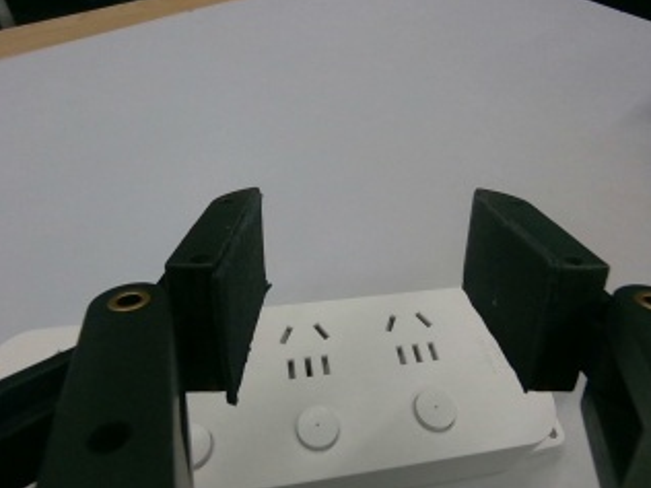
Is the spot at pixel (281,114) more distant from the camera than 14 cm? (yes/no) Yes
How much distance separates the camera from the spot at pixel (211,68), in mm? Estimated at 379 mm.
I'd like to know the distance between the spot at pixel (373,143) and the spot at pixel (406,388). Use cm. Looks like 19.7 cm.
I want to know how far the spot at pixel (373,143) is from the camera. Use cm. The spot at pixel (373,143) sits about 31.7 cm away.
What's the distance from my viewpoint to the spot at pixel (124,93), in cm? Roughly 34.8 cm from the viewpoint.
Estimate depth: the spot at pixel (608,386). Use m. Around 0.074 m.
